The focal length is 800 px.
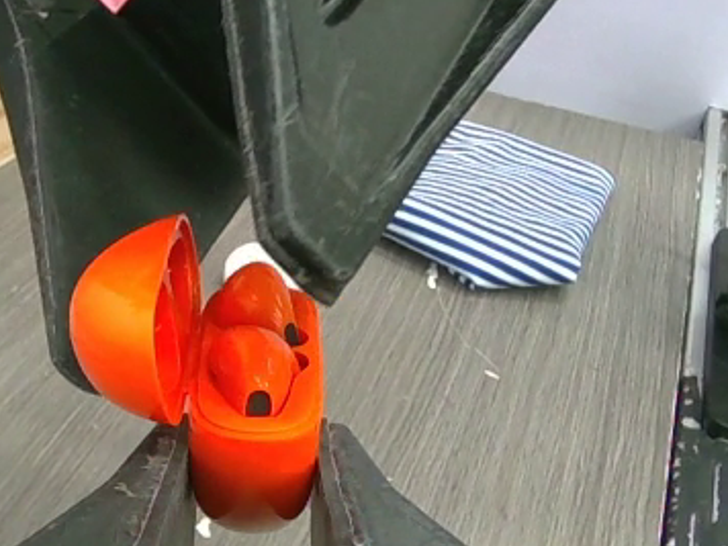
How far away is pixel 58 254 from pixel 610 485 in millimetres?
329

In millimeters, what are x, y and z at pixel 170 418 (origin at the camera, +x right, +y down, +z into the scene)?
(-28, 21, 114)

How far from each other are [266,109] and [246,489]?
5.4 centimetres

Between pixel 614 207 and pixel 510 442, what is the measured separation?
0.260 meters

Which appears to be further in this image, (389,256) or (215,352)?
(389,256)

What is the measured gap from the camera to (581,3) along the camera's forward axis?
2.418 ft

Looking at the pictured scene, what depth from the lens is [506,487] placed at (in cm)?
38.9

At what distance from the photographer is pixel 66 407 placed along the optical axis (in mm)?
389

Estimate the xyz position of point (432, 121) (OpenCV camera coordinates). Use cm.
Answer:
(0.9, -2.1, 11.9)

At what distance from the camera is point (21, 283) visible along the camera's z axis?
1.507ft

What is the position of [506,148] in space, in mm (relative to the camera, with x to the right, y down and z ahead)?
(102, -90, 618)

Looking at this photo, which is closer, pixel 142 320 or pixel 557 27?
pixel 142 320

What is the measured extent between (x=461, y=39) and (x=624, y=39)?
668 mm

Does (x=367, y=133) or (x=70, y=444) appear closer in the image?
(x=367, y=133)

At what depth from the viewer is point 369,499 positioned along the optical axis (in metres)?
0.101

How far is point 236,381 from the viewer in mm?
115

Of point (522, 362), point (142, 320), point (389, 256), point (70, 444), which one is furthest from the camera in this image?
point (389, 256)

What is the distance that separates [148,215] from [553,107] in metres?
0.618

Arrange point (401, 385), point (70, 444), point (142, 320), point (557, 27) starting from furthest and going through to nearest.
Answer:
point (557, 27), point (401, 385), point (70, 444), point (142, 320)

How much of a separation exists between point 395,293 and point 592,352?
11.8cm

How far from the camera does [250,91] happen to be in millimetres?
104

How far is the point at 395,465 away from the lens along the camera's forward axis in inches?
15.38

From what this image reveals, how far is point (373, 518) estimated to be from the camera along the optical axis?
0.094 meters
